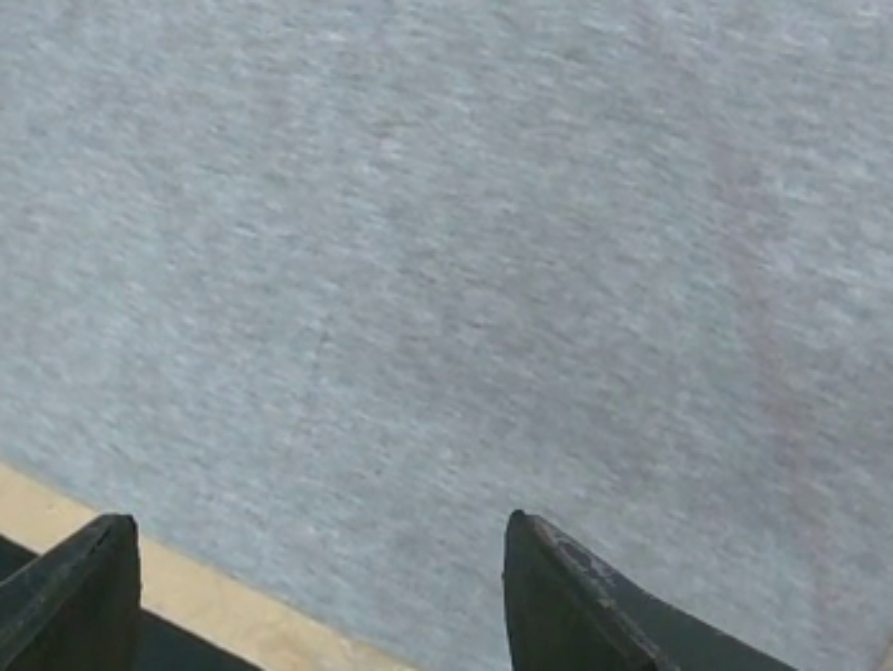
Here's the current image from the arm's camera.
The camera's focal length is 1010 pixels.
What's the forward offset of the grey fabric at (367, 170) from the fingertips along the tool axis in cm? Answer: 16.1
hmm, the grey fabric... left of my hand or right? Answer: right
